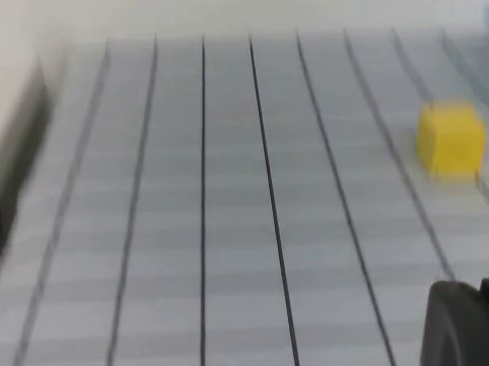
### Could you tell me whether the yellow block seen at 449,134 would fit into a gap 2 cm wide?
Nope.

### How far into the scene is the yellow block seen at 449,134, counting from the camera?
The camera is 46.0 cm from the yellow block seen at 449,134.

